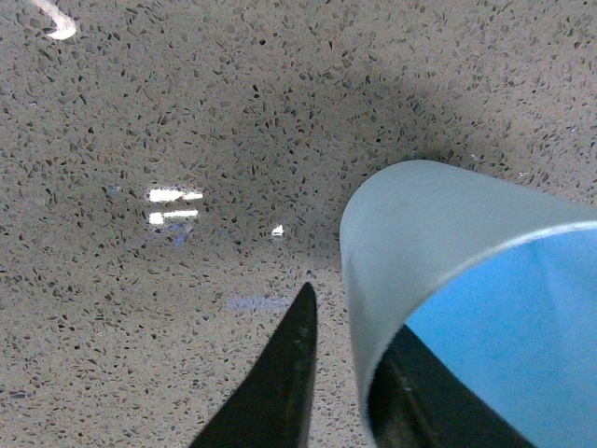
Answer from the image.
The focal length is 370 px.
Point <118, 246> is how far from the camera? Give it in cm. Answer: Looks like 14.3 centimetres.
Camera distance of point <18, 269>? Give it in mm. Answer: I'd estimate 140 millimetres.
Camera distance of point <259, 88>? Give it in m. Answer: The depth is 0.135 metres.
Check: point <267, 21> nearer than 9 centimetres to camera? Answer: No
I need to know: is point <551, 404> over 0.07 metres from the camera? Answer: Yes
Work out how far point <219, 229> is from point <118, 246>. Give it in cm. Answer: I'd say 3.9 centimetres.
